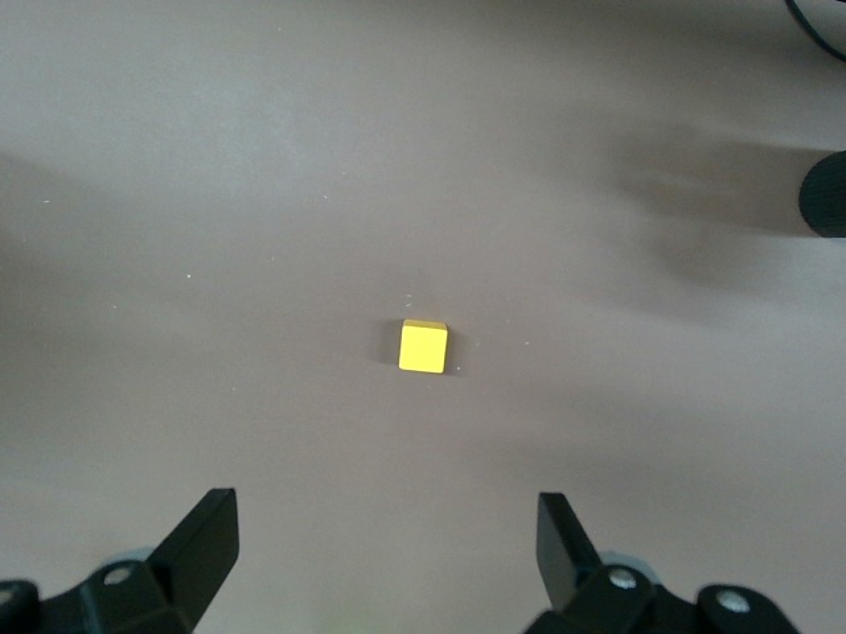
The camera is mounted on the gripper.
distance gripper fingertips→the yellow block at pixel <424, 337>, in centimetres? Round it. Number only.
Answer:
41
